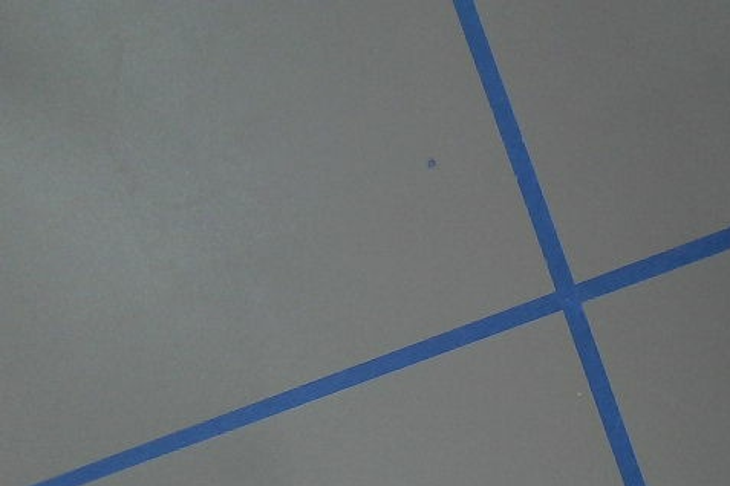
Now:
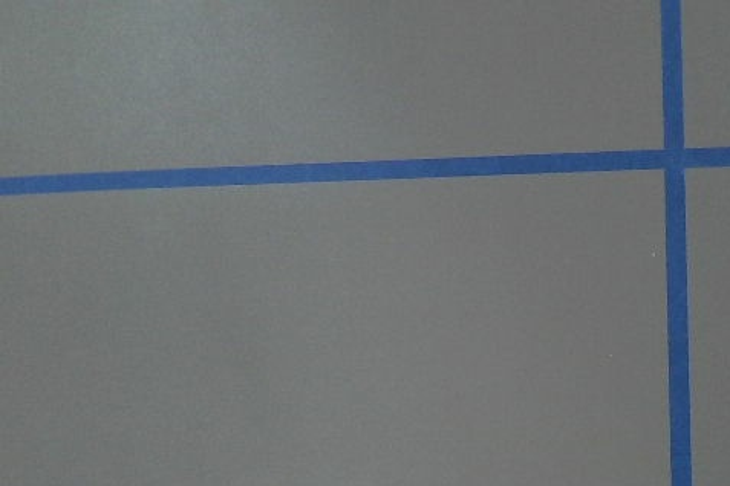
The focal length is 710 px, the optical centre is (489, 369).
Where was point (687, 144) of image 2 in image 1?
[576, 279]
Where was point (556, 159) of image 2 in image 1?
[462, 328]
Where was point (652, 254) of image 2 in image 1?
[580, 388]
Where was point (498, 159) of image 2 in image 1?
[410, 345]
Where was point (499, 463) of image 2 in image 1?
out of view
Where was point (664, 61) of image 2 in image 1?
[531, 203]
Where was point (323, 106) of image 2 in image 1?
[242, 345]
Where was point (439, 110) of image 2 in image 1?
[344, 316]
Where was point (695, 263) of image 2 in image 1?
[623, 384]
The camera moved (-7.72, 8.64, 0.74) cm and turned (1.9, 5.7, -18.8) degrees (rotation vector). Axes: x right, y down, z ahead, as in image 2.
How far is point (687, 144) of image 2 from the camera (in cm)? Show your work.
Same point in image 1: (576, 279)
Lens distortion: small
With the camera's turn undone = (576, 279) rotated by (-1.9, -5.7, 18.8) degrees = (526, 324)
Shift in y = 324 - 144 = 180 px
Pixels from centre = 324 - 369 = -45 px
Depth = (focal length * move down - pixels from centre * move ahead) / shift = (710 * 8.64 - (-45) * 0.74) / 180 = (6134.4 - (-33.3)) / 180 = 6167.7 / 180 = 34.3 cm
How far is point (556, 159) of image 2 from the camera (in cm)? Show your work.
Same point in image 1: (462, 328)
Lens distortion: small
With the camera's turn undone = (462, 328) rotated by (-1.9, -5.7, 18.8) degrees = (403, 333)
Shift in y = 333 - 159 = 174 px
Pixels from centre = 333 - 369 = -36 px
Depth = (focal length * move down - pixels from centre * move ahead) / shift = (710 * 8.64 - (-36) * 0.74) / 174 = (6134.4 - (-26.64)) / 174 = 6161.04 / 174 = 35.4 cm
